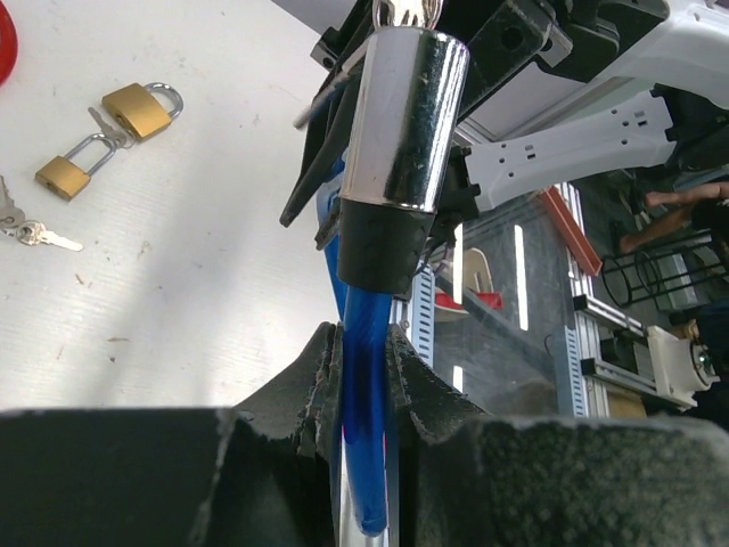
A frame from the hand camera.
**Question:** Now determine: the chrome cylinder at [404, 115] or the point at [57, 136], which is farther from the camera? Use a full sentence.
**Answer:** Comparing how far the chrome cylinder at [404, 115] and the point at [57, 136] are from the camera, the farther is the point at [57, 136].

**Question:** I'd like the distance from the camera to the point at [606, 320]. [meters] Use a full sentence.
**Answer:** Measured from the camera, the point at [606, 320] is 0.887 metres away.

**Question:** What's the camera's distance to the point at [99, 113], in meters? Use a full sentence.
**Answer:** From the lens, the point at [99, 113] is about 0.408 metres away.

**Question:** distance the point at [57, 136] and the chrome cylinder at [404, 115]
[meters] Use a full sentence.
**Answer:** As the crow flies, the point at [57, 136] to the chrome cylinder at [404, 115] is 0.401 metres.

**Question:** Tell me the distance between the point at [701, 31] and the point at [606, 320]. [meters] Use a full sentence.
**Answer:** distance from the point at [701, 31] to the point at [606, 320] is roughly 0.700 metres

**Question:** Which is farther away in this picture, the point at [663, 120] or the point at [701, 31]? Use a full sentence.
**Answer:** Given the point at [663, 120] and the point at [701, 31], the farther one from the lens is the point at [663, 120].

